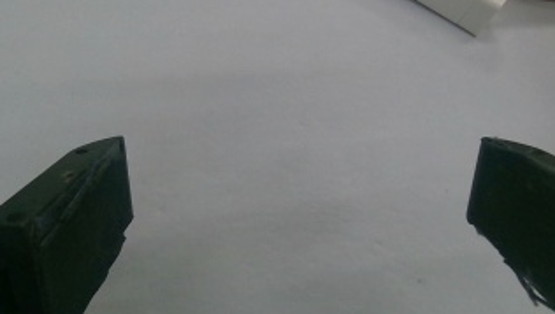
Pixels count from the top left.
Operator: What's the distance from my viewpoint to the point at (21, 164) (millimeters)? Reply in plain English.
Robot: 125 millimetres or so.
Operator: what depth is the point at (248, 249) at
Measure in millimeters. Reply in plain English.
Robot: It's about 123 millimetres away.
Operator: Camera distance of the point at (320, 4) (millimeters)? Reply in plain English.
Robot: About 191 millimetres from the camera.
Operator: Could you estimate how far the point at (215, 72) is from the camera (millimeters)? Reply in plain English.
Robot: It's roughly 158 millimetres from the lens.
Operator: depth of the point at (136, 67) relative to the point at (464, 276), how much more
Measure in millimeters. Reply in plain English.
Robot: by 25 millimetres
